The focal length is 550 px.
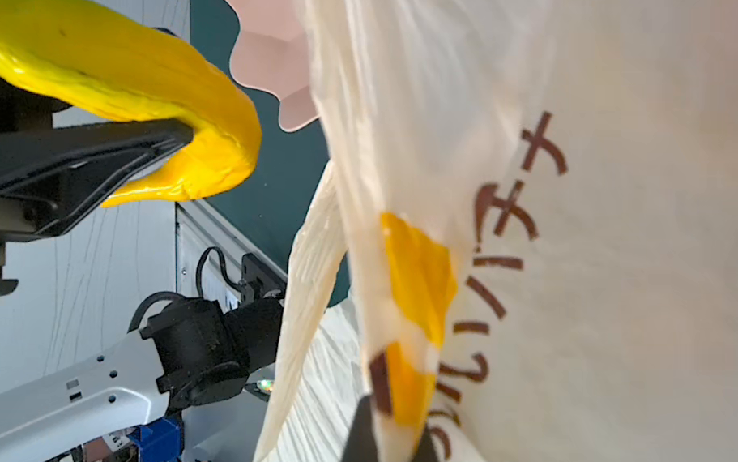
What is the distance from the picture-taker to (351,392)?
23.1 cm

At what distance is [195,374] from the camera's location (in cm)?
51.3

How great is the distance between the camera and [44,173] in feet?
0.599

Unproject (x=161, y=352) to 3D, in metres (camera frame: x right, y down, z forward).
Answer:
(-0.183, 0.095, 0.508)

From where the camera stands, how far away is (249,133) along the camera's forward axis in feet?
0.698

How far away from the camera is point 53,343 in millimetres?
875

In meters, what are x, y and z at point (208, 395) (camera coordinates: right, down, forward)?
(-0.150, 0.137, 0.545)

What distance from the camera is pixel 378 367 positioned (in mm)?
90

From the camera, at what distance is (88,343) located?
911 mm

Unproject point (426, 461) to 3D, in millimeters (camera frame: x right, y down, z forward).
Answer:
(8, 29, 84)

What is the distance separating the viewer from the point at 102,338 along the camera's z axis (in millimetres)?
922

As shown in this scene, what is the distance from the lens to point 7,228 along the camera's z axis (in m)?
0.200
